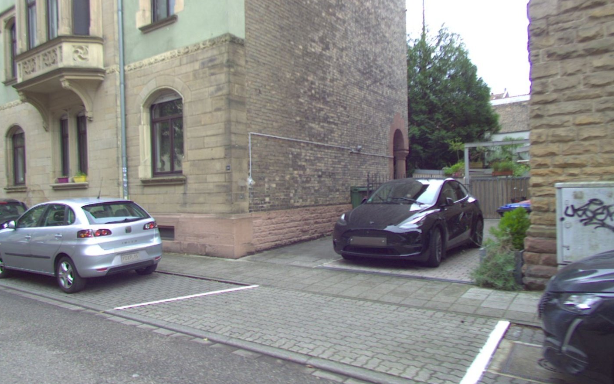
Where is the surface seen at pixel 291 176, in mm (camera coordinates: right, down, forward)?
(-388, -368, 10776)

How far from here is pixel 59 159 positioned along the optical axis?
1277 centimetres

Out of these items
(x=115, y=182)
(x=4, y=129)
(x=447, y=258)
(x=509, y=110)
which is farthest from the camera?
(x=509, y=110)

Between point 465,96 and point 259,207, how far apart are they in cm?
1903

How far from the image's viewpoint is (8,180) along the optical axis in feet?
48.9

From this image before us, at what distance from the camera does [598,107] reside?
5.64 metres

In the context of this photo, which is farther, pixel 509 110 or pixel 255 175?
pixel 509 110

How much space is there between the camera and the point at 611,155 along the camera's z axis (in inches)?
217

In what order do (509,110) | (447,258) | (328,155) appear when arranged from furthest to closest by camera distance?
(509,110), (328,155), (447,258)

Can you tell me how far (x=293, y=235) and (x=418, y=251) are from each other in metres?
4.08

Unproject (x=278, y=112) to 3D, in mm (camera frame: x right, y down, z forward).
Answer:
(-679, -1843, 10357)

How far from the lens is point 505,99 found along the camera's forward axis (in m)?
54.4

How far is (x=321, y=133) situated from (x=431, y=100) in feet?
49.0

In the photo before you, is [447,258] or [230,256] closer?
[447,258]

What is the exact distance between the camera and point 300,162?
11.1m

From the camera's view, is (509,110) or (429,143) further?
(509,110)

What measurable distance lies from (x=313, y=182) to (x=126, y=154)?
490 cm

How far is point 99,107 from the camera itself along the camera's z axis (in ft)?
36.7

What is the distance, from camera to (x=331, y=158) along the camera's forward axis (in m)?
12.5

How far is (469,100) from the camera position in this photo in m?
25.3

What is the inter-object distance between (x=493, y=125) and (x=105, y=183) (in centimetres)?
2331

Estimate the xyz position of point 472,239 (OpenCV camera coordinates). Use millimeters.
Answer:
(3663, 1034, 9895)

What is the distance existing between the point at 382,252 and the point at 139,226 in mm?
4131
